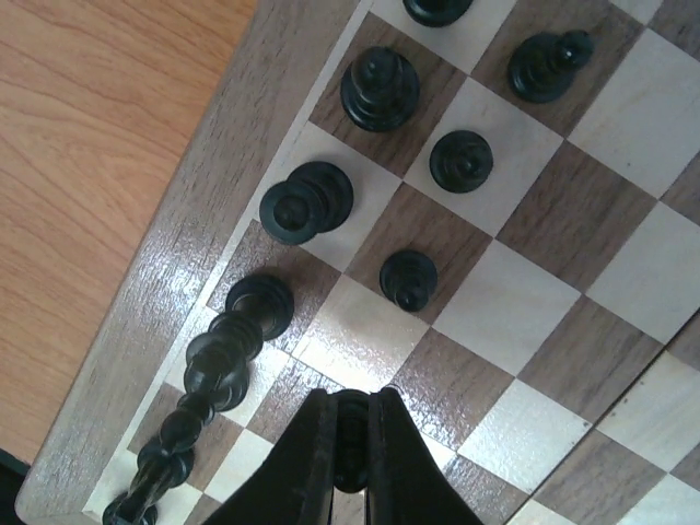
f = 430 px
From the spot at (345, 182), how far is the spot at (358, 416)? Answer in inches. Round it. 2 in
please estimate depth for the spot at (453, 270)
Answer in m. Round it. 0.12 m
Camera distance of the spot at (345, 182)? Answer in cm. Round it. 11 cm
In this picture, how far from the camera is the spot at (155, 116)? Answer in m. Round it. 0.14 m
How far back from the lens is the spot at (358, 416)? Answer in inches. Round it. 4 in
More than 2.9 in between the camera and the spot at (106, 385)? yep
